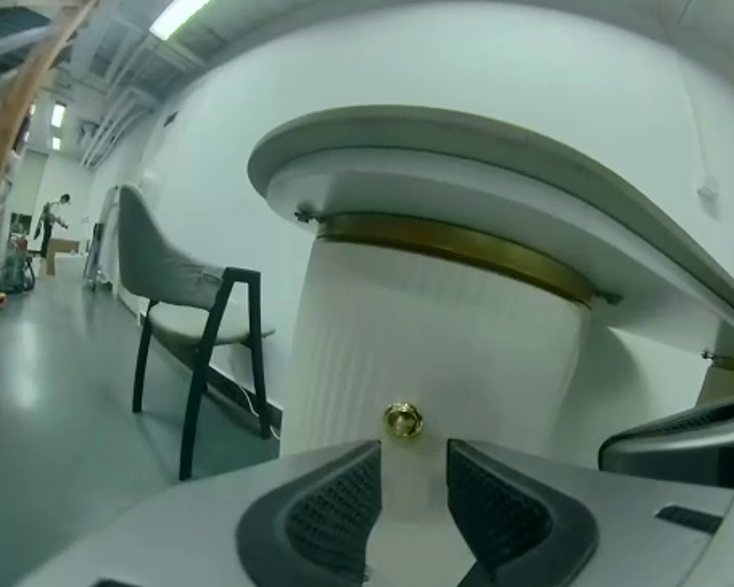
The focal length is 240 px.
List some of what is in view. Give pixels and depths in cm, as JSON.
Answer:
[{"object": "brass knob", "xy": [403, 422], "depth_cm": 15.8}, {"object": "desk", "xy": [581, 213], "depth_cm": 10.1}, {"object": "smooth white tabletop", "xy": [467, 156], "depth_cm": 11.2}]

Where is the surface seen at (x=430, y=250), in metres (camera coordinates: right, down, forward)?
(0.045, -0.032, 0.171)

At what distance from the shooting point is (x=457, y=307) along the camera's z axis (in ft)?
0.530

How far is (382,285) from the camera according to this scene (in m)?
0.186

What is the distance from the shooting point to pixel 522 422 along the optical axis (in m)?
0.147

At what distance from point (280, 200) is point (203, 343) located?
0.641 meters

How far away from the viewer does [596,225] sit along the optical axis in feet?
0.327

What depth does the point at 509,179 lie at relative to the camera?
10.8 cm

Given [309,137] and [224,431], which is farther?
[224,431]

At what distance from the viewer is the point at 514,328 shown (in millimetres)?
152

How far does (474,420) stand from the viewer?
14.9cm

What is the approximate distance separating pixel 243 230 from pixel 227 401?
2.815 ft

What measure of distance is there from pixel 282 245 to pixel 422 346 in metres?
0.997

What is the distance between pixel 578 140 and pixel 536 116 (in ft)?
0.555

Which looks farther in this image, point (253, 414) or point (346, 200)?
point (253, 414)

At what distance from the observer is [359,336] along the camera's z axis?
19.1cm

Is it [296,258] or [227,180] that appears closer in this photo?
[296,258]

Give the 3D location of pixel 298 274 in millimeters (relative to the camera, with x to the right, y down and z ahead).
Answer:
(-274, -79, 992)
